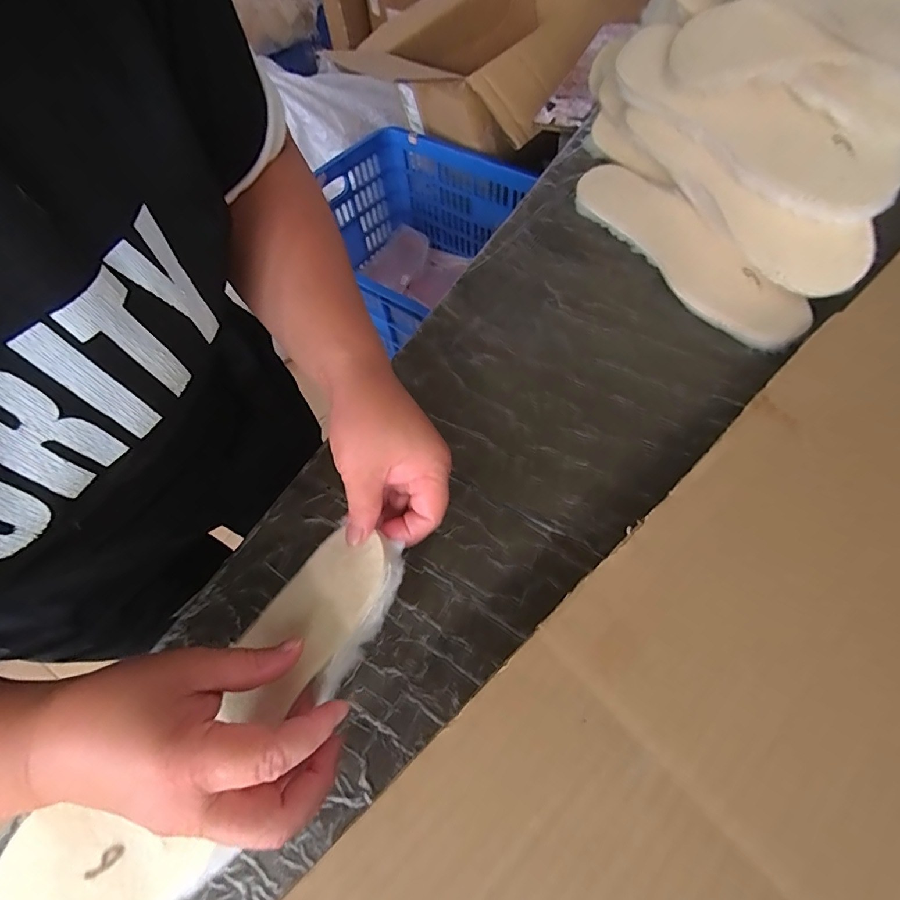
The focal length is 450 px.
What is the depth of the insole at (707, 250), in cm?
45.7
